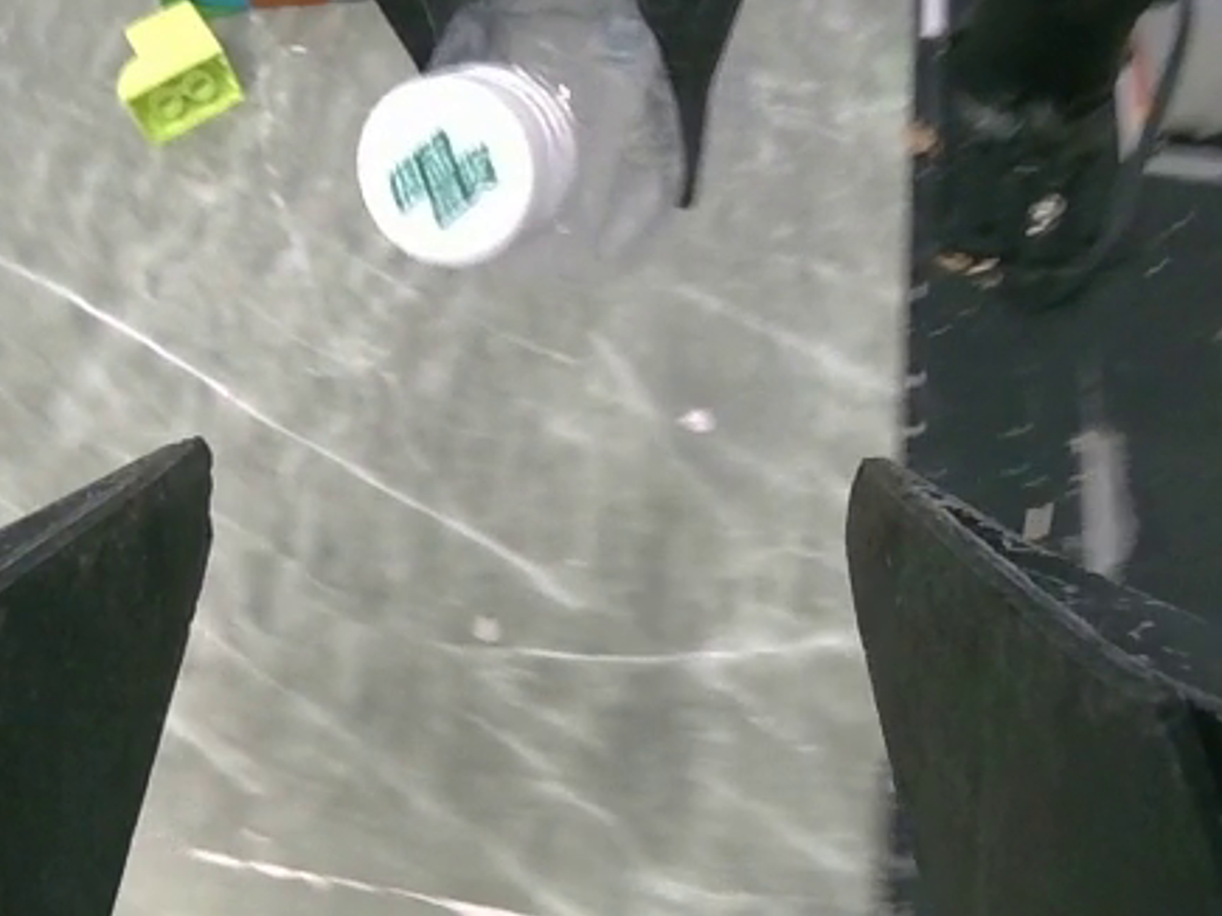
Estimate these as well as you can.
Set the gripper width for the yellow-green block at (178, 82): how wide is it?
4.6 centimetres
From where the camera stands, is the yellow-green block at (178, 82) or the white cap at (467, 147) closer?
the white cap
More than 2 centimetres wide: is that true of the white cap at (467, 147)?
yes
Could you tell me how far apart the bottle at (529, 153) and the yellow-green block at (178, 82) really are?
36.5 centimetres
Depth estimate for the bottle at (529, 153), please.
16.8 centimetres
